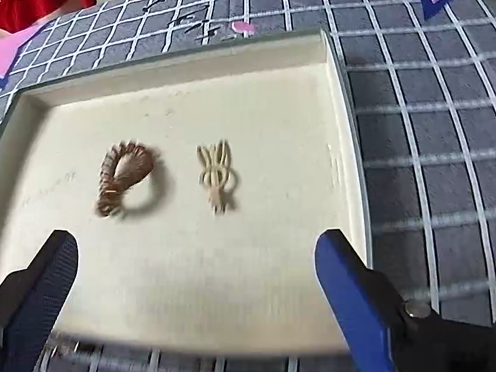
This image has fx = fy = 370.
> Which side of centre, left or right, is the only one the brown coil at (x=127, y=164) is absent from?
right
> Is the brown coil at (x=127, y=164) lost if only the right half of the frame is kept?
yes
